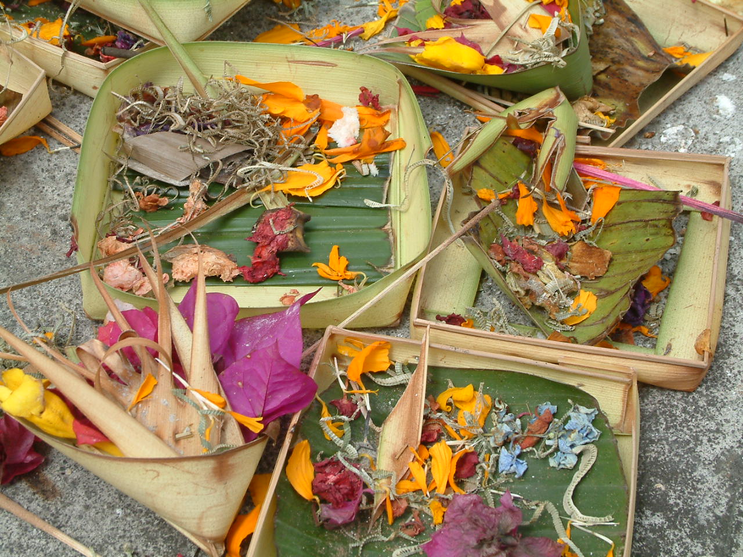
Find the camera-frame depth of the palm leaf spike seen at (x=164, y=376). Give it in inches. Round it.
The camera is 14 inches from the palm leaf spike seen at (x=164, y=376).
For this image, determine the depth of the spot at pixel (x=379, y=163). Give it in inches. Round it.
Roughly 17 inches.
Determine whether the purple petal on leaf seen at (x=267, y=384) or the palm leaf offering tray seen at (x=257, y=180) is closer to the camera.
That's the purple petal on leaf.
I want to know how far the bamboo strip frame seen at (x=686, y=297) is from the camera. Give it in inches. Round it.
Close to 16 inches.
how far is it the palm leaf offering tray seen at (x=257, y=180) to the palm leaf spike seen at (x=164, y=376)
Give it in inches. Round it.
That's roughly 4 inches.
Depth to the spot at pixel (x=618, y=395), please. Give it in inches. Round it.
15 inches from the camera.
